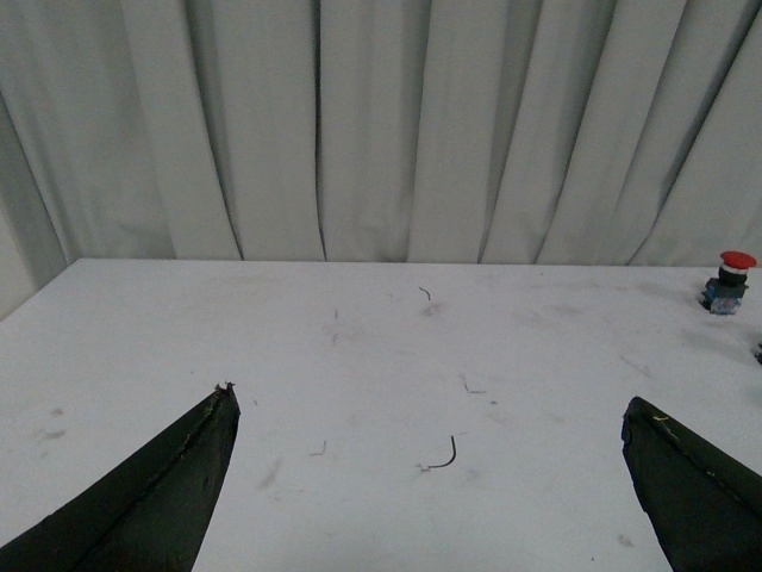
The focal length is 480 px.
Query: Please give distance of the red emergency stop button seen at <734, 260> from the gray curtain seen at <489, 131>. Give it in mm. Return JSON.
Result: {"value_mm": 339}
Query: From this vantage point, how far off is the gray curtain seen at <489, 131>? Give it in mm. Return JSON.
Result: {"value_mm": 579}
